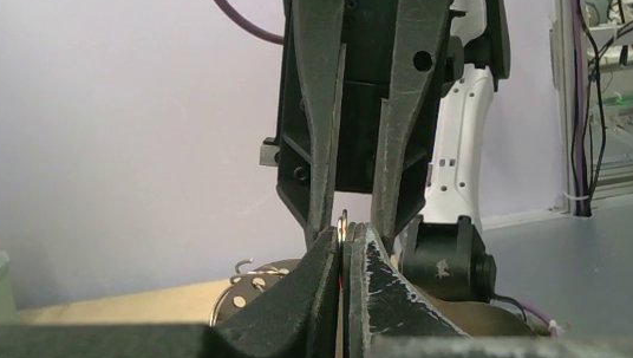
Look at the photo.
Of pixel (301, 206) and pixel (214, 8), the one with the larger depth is pixel (214, 8).
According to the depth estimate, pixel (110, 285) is 0.87m from the camera.
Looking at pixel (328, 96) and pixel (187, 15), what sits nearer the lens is pixel (328, 96).
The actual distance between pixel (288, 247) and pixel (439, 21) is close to 0.66m.
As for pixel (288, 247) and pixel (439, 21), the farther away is pixel (288, 247).
